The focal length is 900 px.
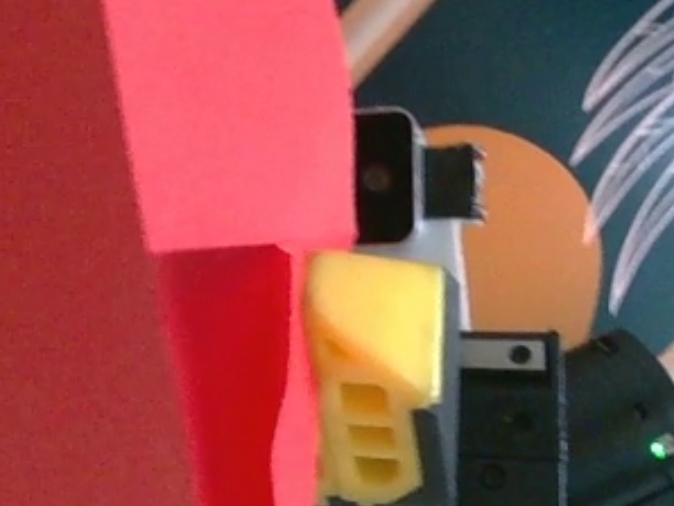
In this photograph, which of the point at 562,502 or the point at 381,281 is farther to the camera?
the point at 562,502

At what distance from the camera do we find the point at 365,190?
27.3 centimetres

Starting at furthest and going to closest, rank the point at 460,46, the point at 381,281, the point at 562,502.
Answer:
the point at 460,46
the point at 562,502
the point at 381,281

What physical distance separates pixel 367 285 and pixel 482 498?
0.246ft

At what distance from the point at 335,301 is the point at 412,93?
1.723ft

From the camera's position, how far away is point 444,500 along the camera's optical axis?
205 mm

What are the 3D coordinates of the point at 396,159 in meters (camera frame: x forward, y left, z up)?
(0.271, -0.017, 0.028)

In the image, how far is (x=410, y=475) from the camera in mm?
202

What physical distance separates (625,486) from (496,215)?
1.318 ft

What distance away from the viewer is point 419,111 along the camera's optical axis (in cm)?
68.8

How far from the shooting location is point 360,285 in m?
0.19

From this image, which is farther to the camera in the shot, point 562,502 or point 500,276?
point 500,276

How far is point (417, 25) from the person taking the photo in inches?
26.96

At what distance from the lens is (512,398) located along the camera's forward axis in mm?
246

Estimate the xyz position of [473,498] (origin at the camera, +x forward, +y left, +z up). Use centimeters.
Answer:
(23.1, -3.4, -6.1)

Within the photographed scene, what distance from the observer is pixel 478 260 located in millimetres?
699

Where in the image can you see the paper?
(64, 265)

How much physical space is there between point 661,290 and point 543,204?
0.11 meters
